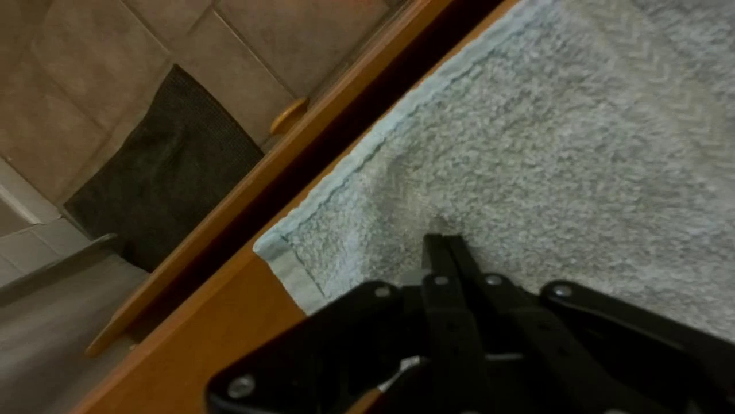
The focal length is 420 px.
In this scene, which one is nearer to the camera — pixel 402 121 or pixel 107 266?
pixel 402 121

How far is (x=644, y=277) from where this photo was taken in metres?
0.16

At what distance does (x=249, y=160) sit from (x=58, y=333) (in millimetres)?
625

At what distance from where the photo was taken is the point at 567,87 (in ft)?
0.48

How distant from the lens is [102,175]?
129.6cm

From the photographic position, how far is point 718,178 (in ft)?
0.47

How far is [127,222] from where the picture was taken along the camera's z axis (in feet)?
4.35

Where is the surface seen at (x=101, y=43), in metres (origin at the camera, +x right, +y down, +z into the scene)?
(-0.724, -0.447, 1.135)

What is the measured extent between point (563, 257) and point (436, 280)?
6.5 cm

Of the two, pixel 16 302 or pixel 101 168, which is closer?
pixel 16 302

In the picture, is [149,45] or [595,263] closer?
[595,263]

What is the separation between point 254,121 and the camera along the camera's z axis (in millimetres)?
1128

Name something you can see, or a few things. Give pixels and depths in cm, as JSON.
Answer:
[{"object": "pale blue-white towel", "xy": [529, 172], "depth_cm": 15.8}]

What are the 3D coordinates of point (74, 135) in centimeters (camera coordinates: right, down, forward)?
(-89.3, -22.5, 127.0)

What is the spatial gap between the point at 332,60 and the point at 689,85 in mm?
969

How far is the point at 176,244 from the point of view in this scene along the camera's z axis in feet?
4.31

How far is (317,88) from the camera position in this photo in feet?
3.49

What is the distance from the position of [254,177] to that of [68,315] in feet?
3.53
